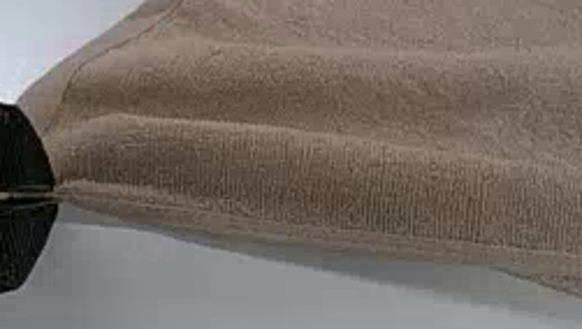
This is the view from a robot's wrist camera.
Input: Range to the spot at pixel <522, 19>? Tell me briefly.
Output: The spot at pixel <522, 19> sits about 0.269 metres away.
Input: Range to the spot at pixel <323, 38>? Tell me briefly.
Output: The spot at pixel <323, 38> sits about 0.248 metres away.
Input: Range to the spot at pixel <506, 327>? Tell me briefly.
Output: The spot at pixel <506, 327> sits about 0.206 metres away.
Input: Range to the spot at pixel <437, 40>? Tell me briefly.
Output: The spot at pixel <437, 40> sits about 0.254 metres away.
Input: Range to the spot at pixel <265, 290>? Tell me briefly.
Output: The spot at pixel <265, 290> sits about 0.197 metres away.
Input: Range to the spot at pixel <323, 35>? Tell me briefly.
Output: The spot at pixel <323, 35> sits about 0.249 metres away.
Input: How far are the spot at pixel <323, 38> and the spot at pixel <437, 40> from each other? Tell me briefly.
Output: 0.054 metres
Input: Let me know the depth of the spot at pixel <508, 126>. Tell me briefly.
Output: Estimated at 0.234 metres.
